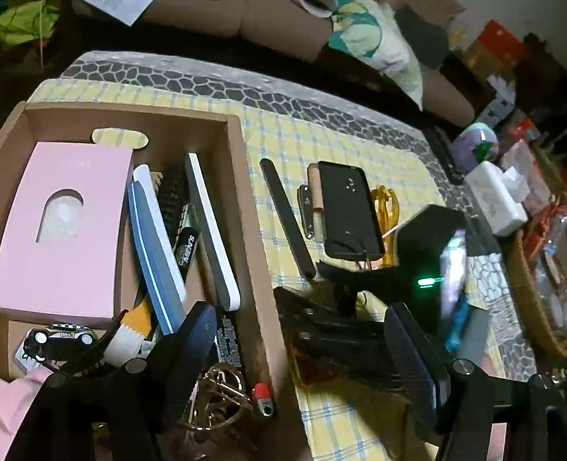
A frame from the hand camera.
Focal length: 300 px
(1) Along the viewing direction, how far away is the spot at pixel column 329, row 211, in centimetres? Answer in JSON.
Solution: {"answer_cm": 38.3}
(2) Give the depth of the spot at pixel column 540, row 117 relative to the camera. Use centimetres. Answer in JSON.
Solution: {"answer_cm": 172.4}
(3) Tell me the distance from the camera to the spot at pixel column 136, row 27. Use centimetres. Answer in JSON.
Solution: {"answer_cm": 68.3}
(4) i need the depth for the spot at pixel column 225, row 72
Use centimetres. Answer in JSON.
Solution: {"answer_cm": 48.1}
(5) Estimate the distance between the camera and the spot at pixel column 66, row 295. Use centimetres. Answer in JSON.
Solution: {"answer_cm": 17.3}
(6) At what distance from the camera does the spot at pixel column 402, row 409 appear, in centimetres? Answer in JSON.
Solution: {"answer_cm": 27.1}
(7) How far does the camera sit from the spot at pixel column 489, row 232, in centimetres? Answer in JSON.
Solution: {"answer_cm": 55.2}
